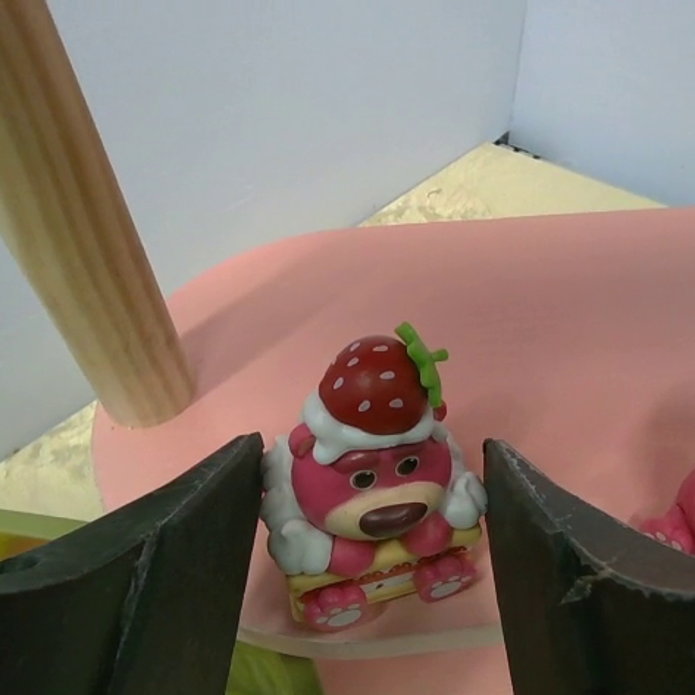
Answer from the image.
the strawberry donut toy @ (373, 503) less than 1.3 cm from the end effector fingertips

No

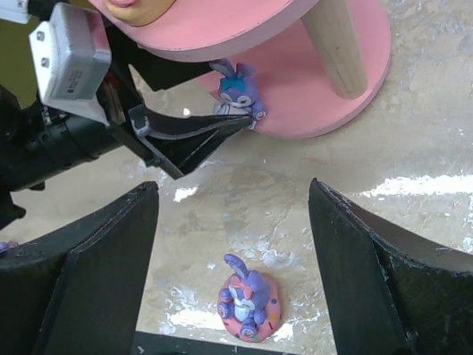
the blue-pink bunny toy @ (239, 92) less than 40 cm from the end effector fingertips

Yes

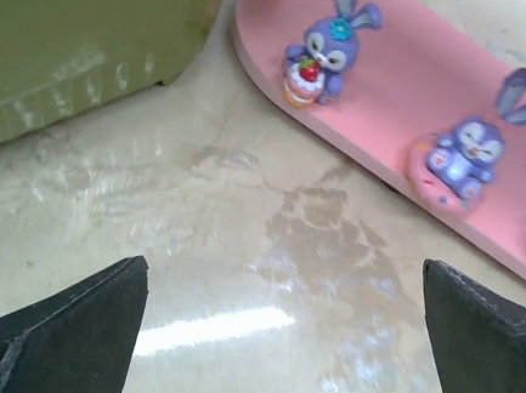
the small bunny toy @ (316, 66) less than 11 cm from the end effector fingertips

No

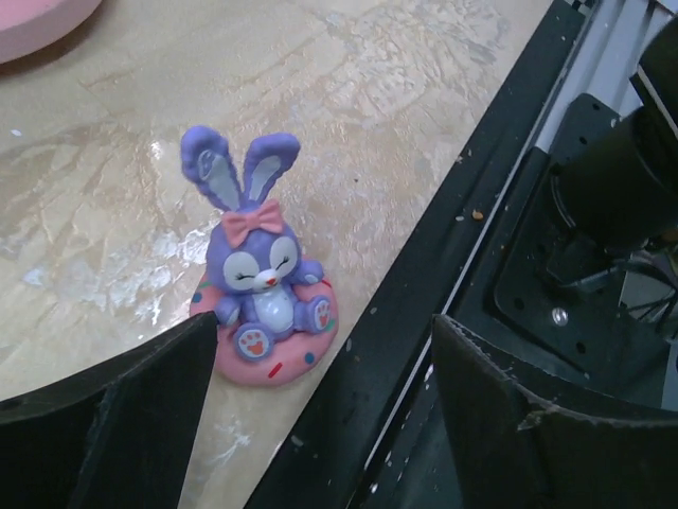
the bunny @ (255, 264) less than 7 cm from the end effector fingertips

Yes

